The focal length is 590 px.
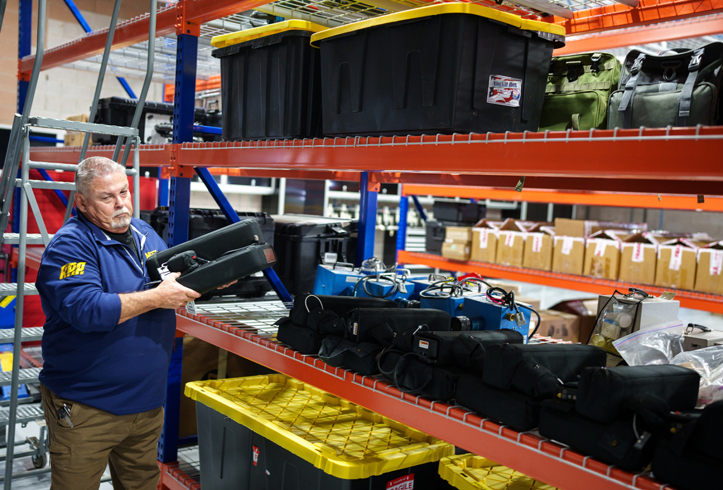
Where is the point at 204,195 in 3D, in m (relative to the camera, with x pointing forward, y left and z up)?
(7.91, 2.12, 0.66)

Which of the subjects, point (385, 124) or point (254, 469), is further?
point (254, 469)

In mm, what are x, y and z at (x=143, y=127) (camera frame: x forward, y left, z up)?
(4438, 1648, 884)

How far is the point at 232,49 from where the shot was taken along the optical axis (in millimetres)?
2682

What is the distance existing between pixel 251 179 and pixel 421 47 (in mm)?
6687

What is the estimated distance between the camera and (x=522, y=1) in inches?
101

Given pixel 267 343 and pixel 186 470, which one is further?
pixel 186 470

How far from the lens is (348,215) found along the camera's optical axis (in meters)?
9.12

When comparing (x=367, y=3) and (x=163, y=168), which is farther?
(x=163, y=168)

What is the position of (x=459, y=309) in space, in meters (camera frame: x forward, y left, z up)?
(2.36, -0.39, -0.26)

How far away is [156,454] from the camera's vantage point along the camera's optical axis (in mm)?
2521

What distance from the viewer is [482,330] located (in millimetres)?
2154

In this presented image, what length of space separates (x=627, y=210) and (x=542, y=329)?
393 inches

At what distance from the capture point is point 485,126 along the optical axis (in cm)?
179

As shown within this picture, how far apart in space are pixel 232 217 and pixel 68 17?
5683 millimetres

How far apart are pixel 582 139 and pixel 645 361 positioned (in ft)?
2.86

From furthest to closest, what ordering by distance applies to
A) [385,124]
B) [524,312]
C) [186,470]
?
[186,470], [524,312], [385,124]

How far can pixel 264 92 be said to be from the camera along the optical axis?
2.51m

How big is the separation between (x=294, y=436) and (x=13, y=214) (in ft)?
13.8

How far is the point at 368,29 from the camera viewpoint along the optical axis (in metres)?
2.01

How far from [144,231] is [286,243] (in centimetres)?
103

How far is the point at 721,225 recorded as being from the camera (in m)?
11.6

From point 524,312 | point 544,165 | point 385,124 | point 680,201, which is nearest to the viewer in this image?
point 544,165
